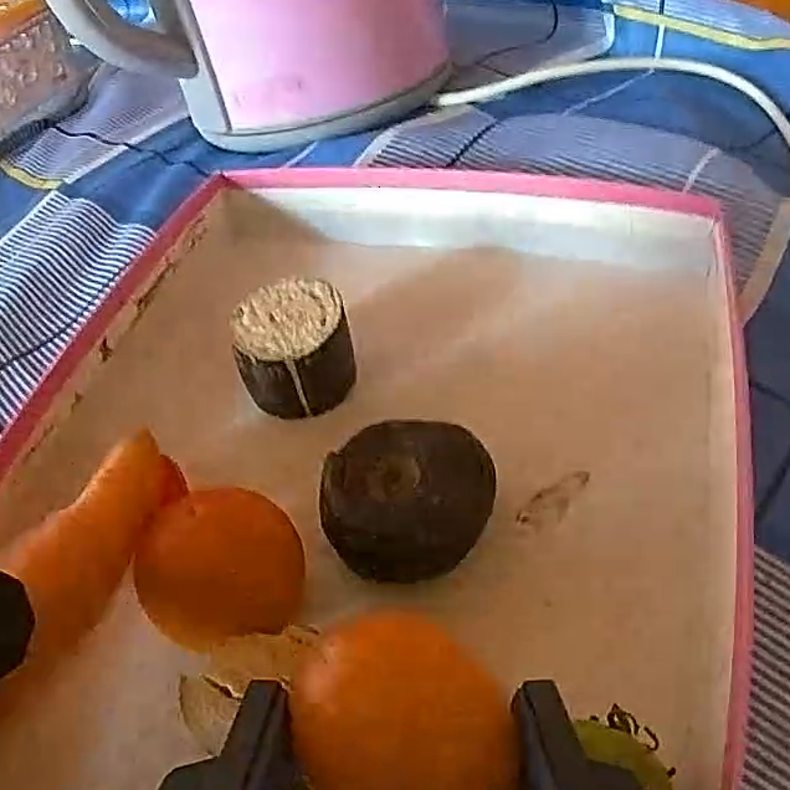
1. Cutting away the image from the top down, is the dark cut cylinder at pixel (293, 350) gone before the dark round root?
Yes
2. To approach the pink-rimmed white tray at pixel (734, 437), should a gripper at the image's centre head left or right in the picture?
Right
